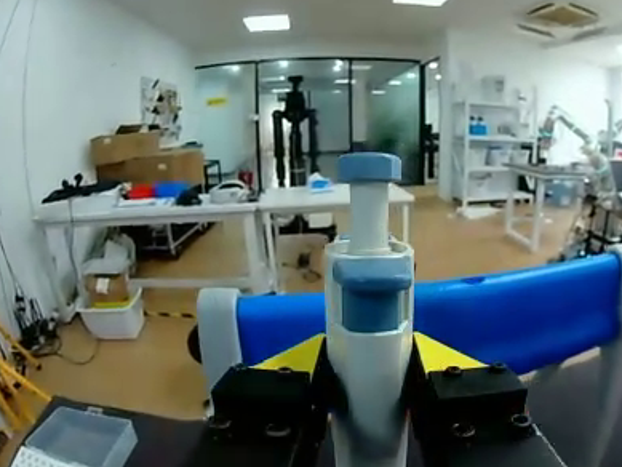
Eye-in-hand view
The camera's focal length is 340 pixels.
pixel (432, 227) depth beyond the pipette at (370, 274): 3.41 metres
est. distance pixel (216, 107) to the pipette at (370, 274): 6.05 metres
distance camera to pixel (342, 114): 5.50 metres
